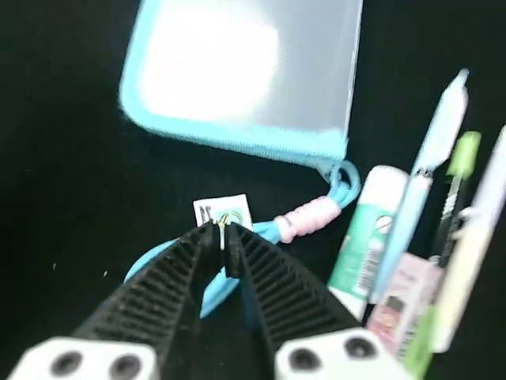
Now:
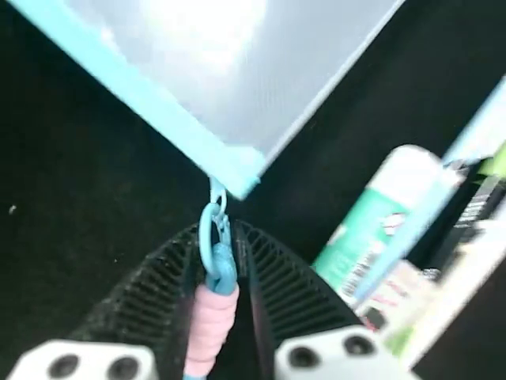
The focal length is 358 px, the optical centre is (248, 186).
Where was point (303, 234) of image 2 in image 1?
[322, 251]
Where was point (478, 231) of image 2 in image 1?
[464, 218]
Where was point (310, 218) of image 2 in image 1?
[323, 237]
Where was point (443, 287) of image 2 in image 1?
[447, 268]
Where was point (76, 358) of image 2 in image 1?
on the gripper
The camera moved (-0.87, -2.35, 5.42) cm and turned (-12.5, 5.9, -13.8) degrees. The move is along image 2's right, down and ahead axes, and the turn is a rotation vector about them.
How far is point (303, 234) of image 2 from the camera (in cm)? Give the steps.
In image 1: (322, 251)
Lens distortion: small
Corrected for the turn = (322, 251) rotated by (12.5, -5.9, 13.8) degrees = (276, 183)
Shift in y = 183 - 234 = -51 px
Pixels from centre = 183 - 186 = -3 px
Depth = (focal length × move down - pixels from centre × move ahead) / shift = (358 × (-2.35) - (-3) × 5.42) / (-51) = (-841.3 - (-16.26)) / (-51) = -825.04 / (-51) = 16.2 cm
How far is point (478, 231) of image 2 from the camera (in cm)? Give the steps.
In image 1: (464, 218)
Lens distortion: small
Corrected for the turn = (464, 218) rotated by (12.5, -5.9, 13.8) degrees = (411, 184)
Shift in x = 411 - 478 = -67 px
Pixels from centre = 411 - 248 = 163 px
Depth = (focal length × move right - pixels from centre × move ahead) / shift = (358 × (-0.87) - 163 × 5.42) / (-67) = (-311.46 - 883.46) / (-67) = -1194.92 / (-67) = 17.8 cm
